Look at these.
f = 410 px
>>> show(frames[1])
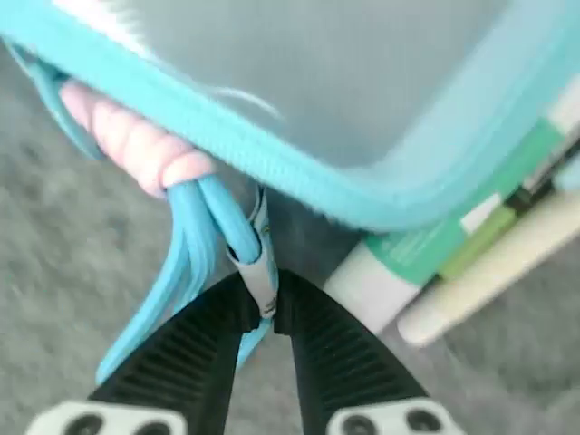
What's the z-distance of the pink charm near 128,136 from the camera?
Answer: 8.4 cm
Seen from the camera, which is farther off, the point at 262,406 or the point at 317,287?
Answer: the point at 262,406
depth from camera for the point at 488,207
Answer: 9.9 cm
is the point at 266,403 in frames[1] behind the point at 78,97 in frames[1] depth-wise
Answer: yes
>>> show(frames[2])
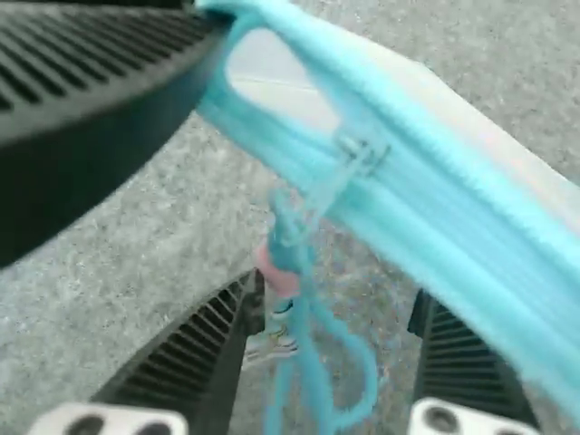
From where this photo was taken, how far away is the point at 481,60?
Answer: 30.1 cm
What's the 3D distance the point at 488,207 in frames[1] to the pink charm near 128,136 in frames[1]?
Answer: 8.3 cm
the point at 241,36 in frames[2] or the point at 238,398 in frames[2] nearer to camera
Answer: the point at 241,36 in frames[2]
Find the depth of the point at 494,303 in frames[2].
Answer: 8.5 cm
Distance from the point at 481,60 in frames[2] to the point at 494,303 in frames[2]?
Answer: 27.1 cm
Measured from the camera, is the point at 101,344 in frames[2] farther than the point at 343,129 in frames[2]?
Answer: yes
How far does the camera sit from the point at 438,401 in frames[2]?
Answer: 8.0 cm
